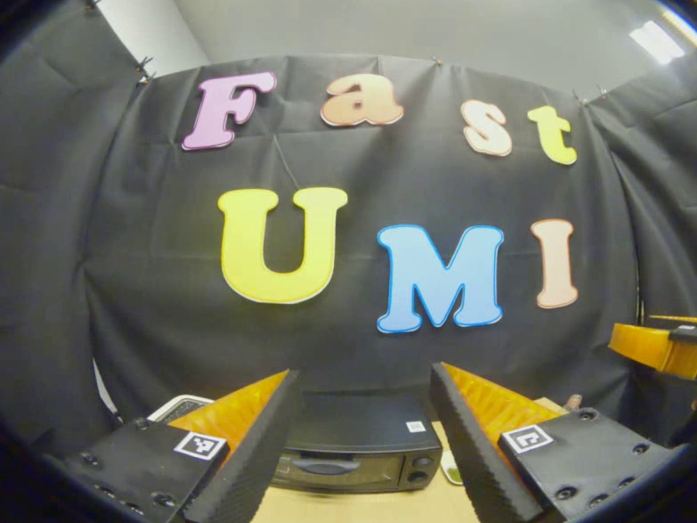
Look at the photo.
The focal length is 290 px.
Q: What depth does the camera see the spot at (x=219, y=388) at? (in cm) Tell me briefly.
A: Maybe 71.5 centimeters.
Q: How much distance lies between the spot at (x=212, y=433) and the spot at (x=436, y=146), point to point? (in cm) Tell me briefly.
A: 89.0 centimeters or so.
Q: Between the spot at (x=405, y=450) and the spot at (x=189, y=316), what's closest to the camera? Tell me briefly.
A: Closer: the spot at (x=405, y=450)
Q: Which has more distance from the camera: the spot at (x=436, y=146) or the spot at (x=212, y=433)? Tell me briefly.
A: The spot at (x=436, y=146), by depth.
Q: How far is the spot at (x=475, y=305) from where the picture was taken? (in cm) Tell me briefly.
A: About 74.9 centimeters from the camera.
